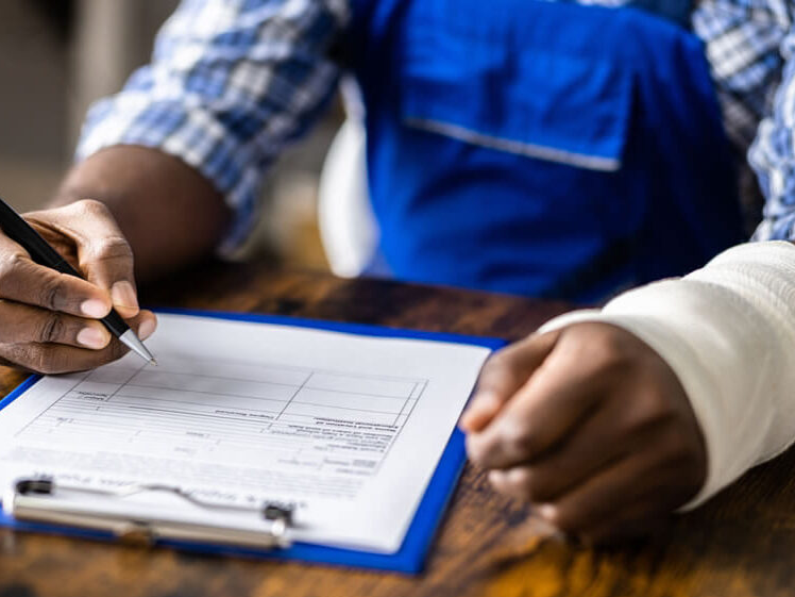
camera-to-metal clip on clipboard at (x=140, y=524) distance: 65.7 cm
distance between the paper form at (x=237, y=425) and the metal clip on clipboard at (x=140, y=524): 10.3 cm
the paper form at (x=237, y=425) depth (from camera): 74.9 cm
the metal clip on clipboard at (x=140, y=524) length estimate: 11.3 cm
